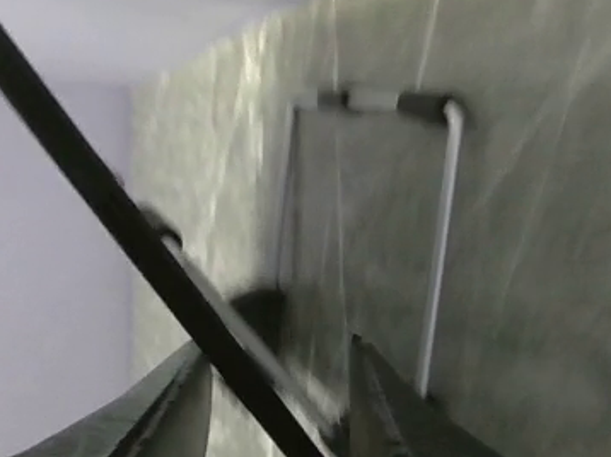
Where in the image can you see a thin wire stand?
(442,241)

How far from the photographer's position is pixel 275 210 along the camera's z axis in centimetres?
37.6

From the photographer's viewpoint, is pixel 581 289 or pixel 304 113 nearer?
pixel 581 289

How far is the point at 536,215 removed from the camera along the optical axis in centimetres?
19.4

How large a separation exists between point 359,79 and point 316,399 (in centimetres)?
15.6

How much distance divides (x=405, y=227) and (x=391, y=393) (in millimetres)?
151

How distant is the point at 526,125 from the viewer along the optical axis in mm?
198

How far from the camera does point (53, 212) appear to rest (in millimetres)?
800

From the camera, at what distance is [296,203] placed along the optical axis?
351 mm

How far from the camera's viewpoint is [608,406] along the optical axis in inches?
6.67

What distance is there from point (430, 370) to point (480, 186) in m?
0.07

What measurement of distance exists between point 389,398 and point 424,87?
0.529 ft

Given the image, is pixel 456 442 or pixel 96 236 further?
pixel 96 236

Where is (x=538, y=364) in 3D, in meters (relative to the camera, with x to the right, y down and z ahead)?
(0.068, 0.039, 0.192)

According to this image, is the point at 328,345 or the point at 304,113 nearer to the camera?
the point at 328,345

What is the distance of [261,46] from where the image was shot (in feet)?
1.30

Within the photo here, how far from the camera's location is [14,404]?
806mm

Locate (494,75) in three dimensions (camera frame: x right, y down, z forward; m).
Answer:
(0.058, -0.047, 0.211)
